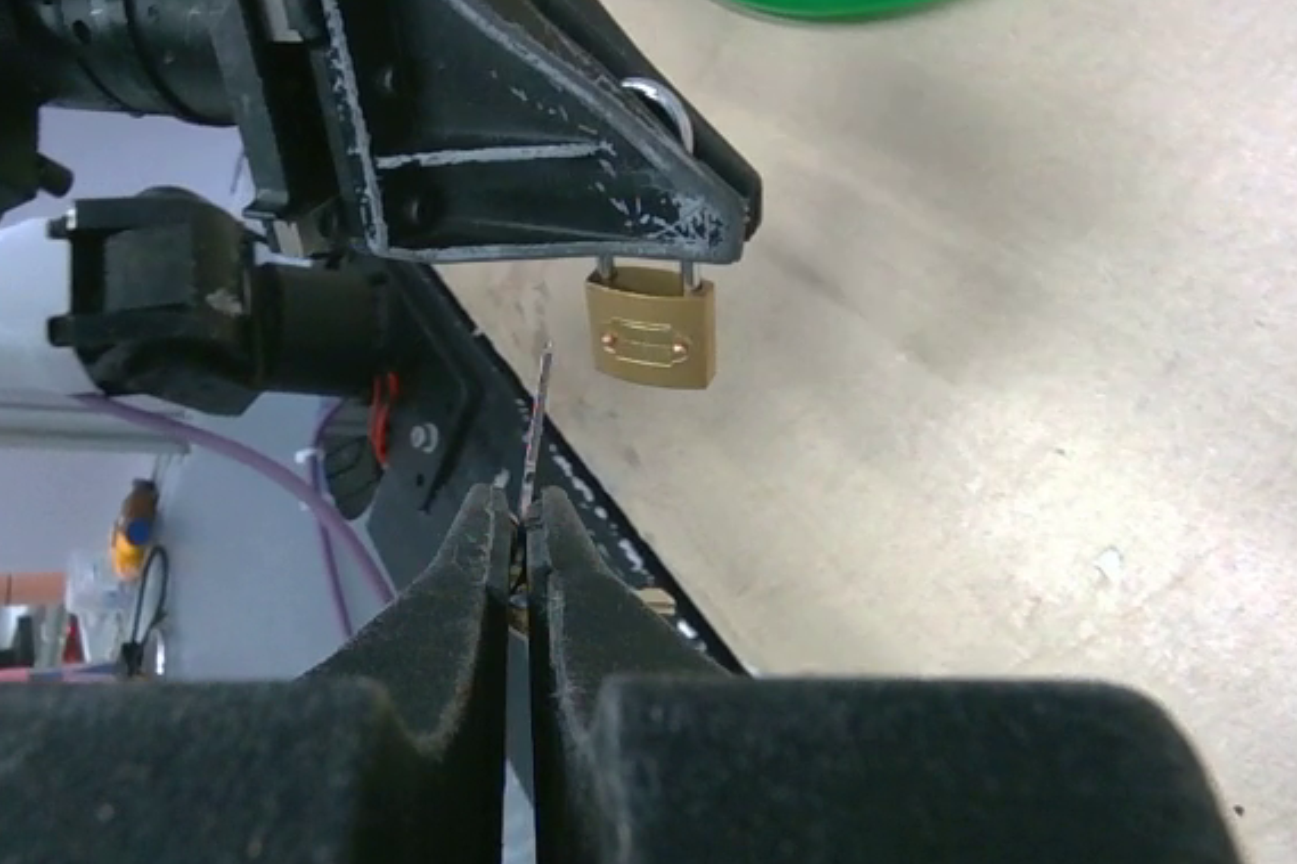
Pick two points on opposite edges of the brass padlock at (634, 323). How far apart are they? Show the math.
Real size ≈ 2.9 cm
Endpoints: (589, 323), (714, 323)
Size in pixels = 714 - 589 = 125 px
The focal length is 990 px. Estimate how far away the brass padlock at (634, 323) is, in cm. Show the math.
Depth = focal length * real size / size in pixels = 990 * 2.9 / 125 = 23.0 cm
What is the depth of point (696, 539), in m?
0.318
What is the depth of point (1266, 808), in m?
0.185
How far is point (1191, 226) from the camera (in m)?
0.201
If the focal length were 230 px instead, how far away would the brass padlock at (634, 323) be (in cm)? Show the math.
Depth = focal length * real size / size in pixels = 230 * 2.9 / 125 = 5.3 cm
